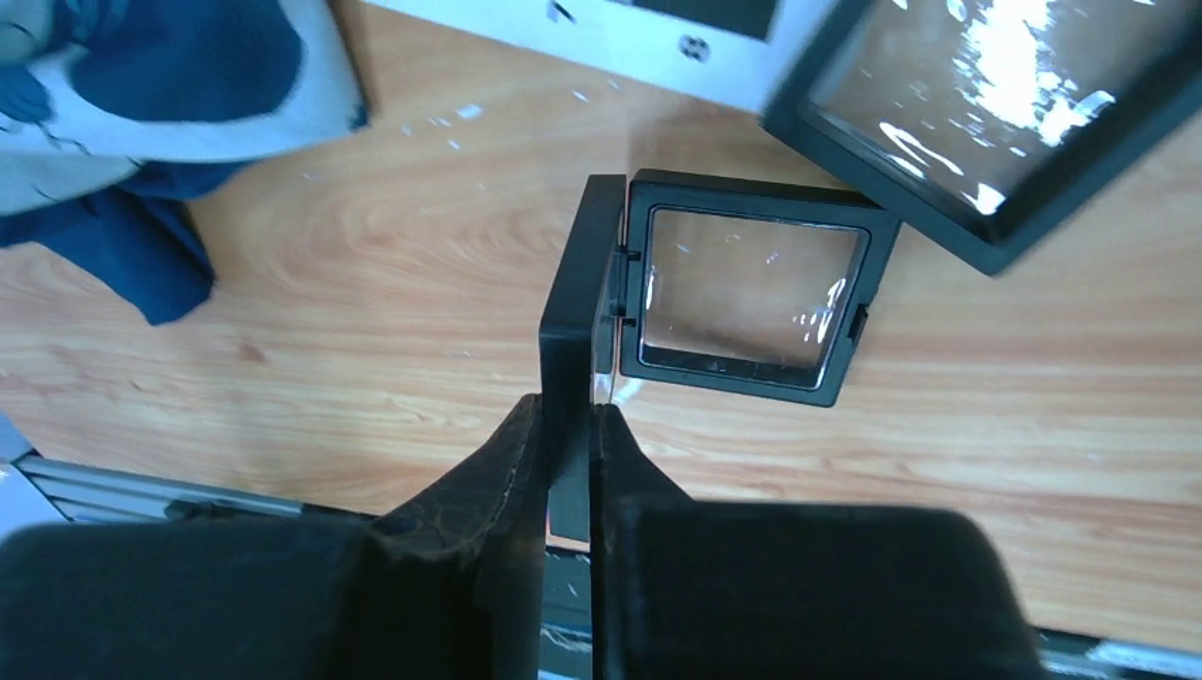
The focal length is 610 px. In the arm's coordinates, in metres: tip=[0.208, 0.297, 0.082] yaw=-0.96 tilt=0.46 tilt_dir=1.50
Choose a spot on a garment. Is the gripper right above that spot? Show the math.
Garment: pixel (160, 91)
Where the gripper would land: (637, 305)
Error right in the picture ~ -0.121 m
Error up in the picture ~ 0.065 m
Picture right, in the arm's axes = (cos(yaw), sin(yaw)) = (cos(-0.96), sin(-0.96)) = (0.574, -0.819)
Picture up, in the arm's axes = (-sin(yaw), cos(yaw)) = (0.819, 0.574)
Move = error right * picture right + error up * picture up = -0.121 * (0.574, -0.819) + 0.065 * (0.819, 0.574) = (-0.016, 0.136) m
Target = tip + move = (0.208, 0.297) + (-0.016, 0.136) = (0.192, 0.433) m
Length of the move = sqrt((-0.016)**2 + 0.136**2) = 0.137 m
Lined up (within 0.02 m)? 0.137 >= 0.02, so no
